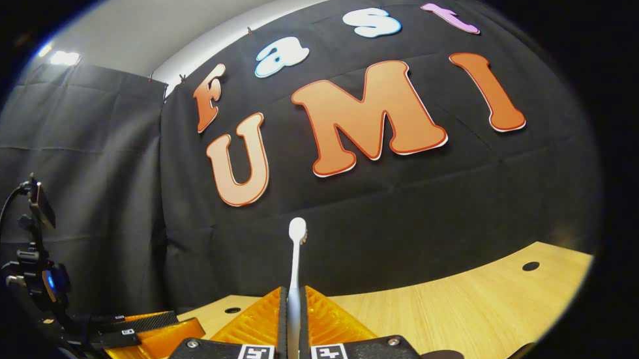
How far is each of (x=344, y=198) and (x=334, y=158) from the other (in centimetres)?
12.5

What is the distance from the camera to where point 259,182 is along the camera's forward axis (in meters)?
0.670

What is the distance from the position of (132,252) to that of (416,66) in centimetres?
123.0

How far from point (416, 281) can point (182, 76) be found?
5.271 feet

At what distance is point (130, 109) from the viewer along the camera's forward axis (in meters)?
0.690

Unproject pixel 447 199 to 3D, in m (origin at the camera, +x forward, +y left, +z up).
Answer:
(0.450, -0.323, -0.047)

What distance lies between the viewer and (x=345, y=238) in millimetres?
553

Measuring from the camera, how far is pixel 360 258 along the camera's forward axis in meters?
0.533

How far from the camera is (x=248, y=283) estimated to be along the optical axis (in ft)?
2.058

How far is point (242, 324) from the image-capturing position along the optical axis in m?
0.071

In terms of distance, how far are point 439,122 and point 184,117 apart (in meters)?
1.072

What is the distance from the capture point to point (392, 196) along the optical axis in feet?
1.670

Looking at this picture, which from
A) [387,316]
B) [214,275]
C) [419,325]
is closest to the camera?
[419,325]

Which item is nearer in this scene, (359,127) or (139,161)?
(359,127)

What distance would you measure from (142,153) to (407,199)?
3.640ft

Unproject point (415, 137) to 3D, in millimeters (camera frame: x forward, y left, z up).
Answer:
(482, -243, 125)

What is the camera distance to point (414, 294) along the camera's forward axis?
41.3cm

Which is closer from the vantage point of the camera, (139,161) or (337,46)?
(337,46)

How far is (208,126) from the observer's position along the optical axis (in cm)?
79.6

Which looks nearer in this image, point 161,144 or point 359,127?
point 359,127

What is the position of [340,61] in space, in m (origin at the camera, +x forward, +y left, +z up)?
(0.561, -0.081, 0.424)

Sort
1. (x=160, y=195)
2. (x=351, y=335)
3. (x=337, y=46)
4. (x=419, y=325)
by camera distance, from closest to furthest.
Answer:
(x=351, y=335), (x=419, y=325), (x=337, y=46), (x=160, y=195)

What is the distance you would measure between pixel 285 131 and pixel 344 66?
304 millimetres
